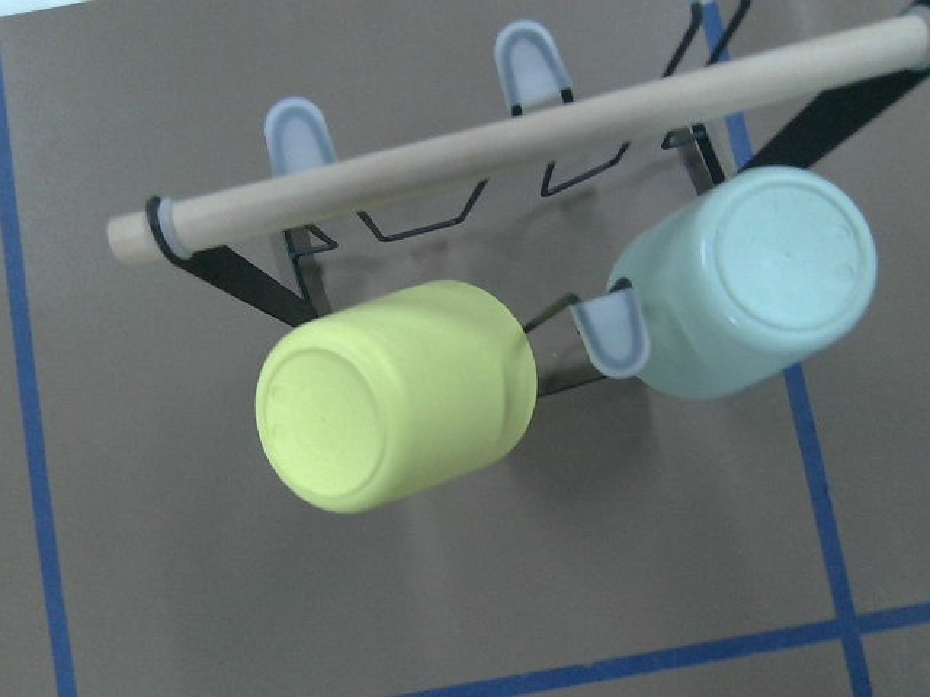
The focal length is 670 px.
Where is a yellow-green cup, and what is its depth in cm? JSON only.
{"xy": [393, 395], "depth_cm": 19.7}
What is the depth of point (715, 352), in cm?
22.1
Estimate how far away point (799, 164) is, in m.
0.244
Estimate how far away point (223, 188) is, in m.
0.375
